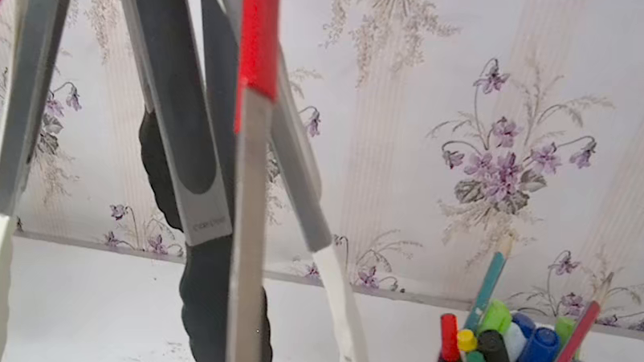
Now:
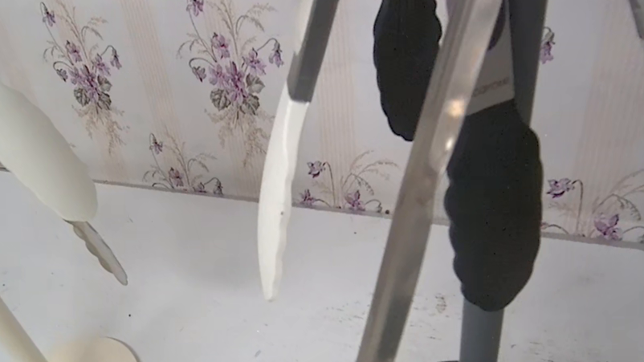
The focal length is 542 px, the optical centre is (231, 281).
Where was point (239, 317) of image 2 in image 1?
out of view
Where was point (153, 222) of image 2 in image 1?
out of view
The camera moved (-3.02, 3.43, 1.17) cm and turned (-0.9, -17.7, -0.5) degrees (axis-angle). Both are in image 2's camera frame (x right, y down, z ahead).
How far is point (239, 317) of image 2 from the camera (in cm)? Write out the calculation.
Same point in image 1: out of view, so can't triangulate
Depth by eye ≈ 49.2 cm
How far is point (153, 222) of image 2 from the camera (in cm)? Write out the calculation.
Same point in image 1: out of view, so can't triangulate
Depth by eye ≈ 63.0 cm
